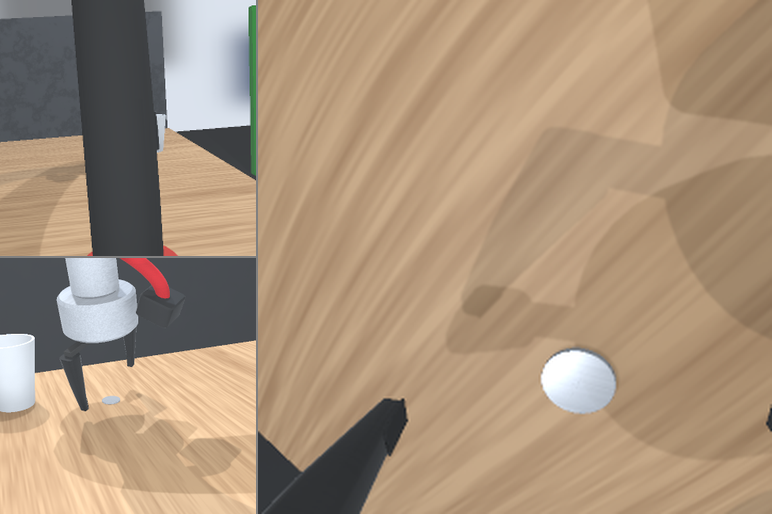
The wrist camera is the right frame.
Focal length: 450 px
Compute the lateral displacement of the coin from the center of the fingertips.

3 millimetres to the left.

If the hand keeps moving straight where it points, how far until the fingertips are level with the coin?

22 millimetres.

